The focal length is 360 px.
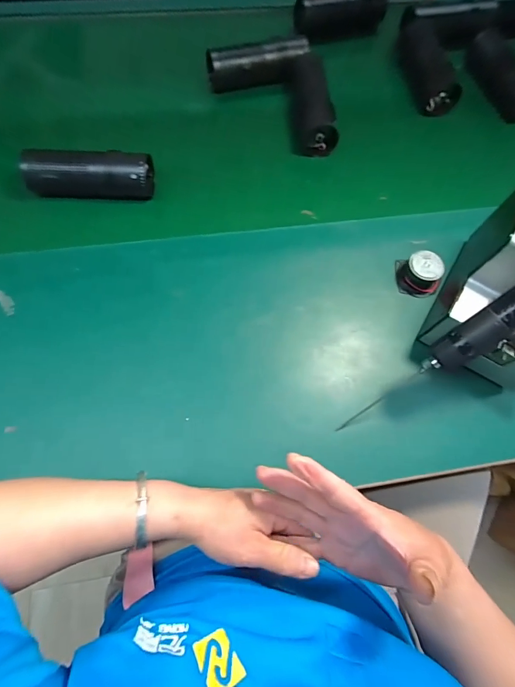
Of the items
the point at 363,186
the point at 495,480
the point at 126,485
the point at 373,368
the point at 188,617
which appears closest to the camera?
the point at 188,617

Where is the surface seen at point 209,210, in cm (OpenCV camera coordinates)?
(-7.3, -20.1, 54.2)

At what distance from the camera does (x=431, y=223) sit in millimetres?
498

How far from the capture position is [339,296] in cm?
47.7

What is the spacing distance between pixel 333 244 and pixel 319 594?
0.404 metres

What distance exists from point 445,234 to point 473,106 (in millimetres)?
340

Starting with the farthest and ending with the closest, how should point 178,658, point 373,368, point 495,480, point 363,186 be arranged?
1. point 495,480
2. point 363,186
3. point 373,368
4. point 178,658

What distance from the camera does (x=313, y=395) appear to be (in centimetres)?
42.0

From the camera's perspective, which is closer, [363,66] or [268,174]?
[268,174]

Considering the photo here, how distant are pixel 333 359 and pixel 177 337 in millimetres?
196

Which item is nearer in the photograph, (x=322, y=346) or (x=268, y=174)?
(x=322, y=346)

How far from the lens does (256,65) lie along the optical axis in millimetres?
572

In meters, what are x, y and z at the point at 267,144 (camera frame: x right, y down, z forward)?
(0.016, -0.317, 0.570)

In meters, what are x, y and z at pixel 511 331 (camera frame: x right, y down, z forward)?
(0.229, -0.011, 0.323)

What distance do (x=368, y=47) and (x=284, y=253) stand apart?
526mm

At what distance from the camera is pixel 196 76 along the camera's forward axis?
24.14 inches

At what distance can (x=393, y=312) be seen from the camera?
46.4 centimetres

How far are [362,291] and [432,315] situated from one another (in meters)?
0.091

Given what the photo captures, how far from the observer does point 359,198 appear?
528 millimetres

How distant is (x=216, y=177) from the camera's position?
0.557 metres

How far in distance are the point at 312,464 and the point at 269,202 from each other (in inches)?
16.14

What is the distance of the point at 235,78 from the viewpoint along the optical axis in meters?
0.584

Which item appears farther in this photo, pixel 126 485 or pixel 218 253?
pixel 218 253
